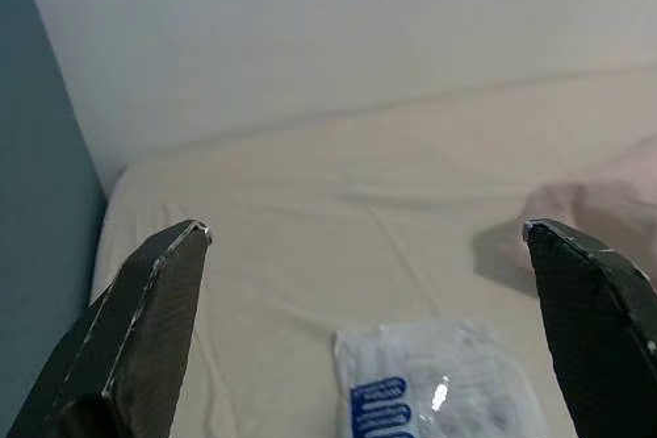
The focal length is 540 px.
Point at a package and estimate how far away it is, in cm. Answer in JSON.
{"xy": [440, 416], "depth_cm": 48.2}
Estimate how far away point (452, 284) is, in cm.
61.3
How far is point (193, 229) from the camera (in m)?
0.104
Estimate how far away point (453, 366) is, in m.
0.521
